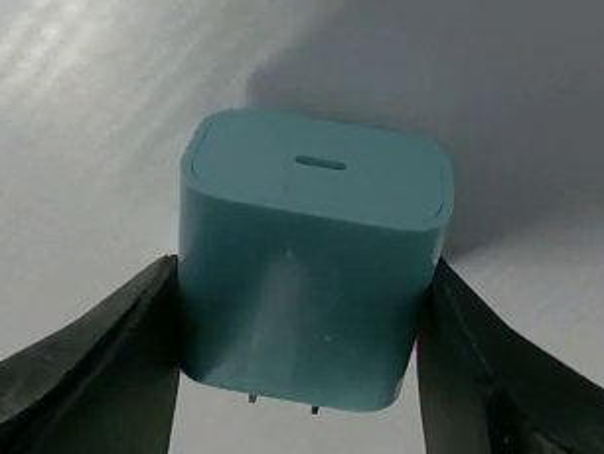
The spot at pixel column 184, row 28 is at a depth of 13.5 centimeters.
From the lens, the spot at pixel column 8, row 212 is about 16.7 centimeters away.
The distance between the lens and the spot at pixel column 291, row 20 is 13.1 centimeters.
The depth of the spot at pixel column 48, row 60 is 14.3 centimeters.
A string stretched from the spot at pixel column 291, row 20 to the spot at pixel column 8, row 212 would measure 7.7 centimeters.
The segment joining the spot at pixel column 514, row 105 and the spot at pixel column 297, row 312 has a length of 5.2 centimeters.
